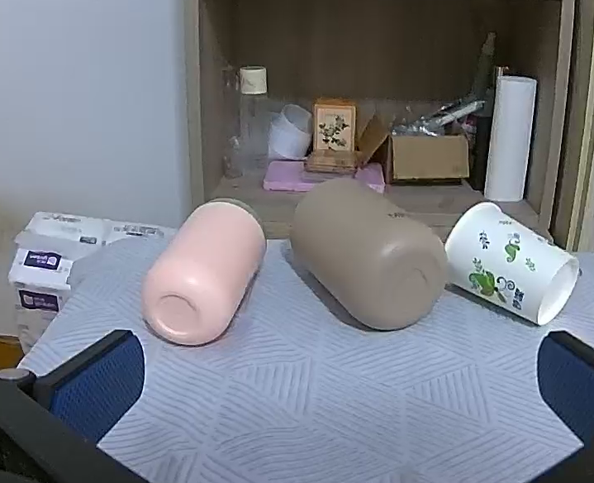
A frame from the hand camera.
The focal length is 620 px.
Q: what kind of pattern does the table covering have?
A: it has patches of parallel lines running in different directions.
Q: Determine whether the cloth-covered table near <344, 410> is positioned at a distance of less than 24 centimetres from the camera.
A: no
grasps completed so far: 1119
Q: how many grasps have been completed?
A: 1119 grasps
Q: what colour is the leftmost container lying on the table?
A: light pink
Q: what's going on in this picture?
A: a gripper is facing a few containers lying on their sides on a covered surface, with a cubby of assorted items behind them.
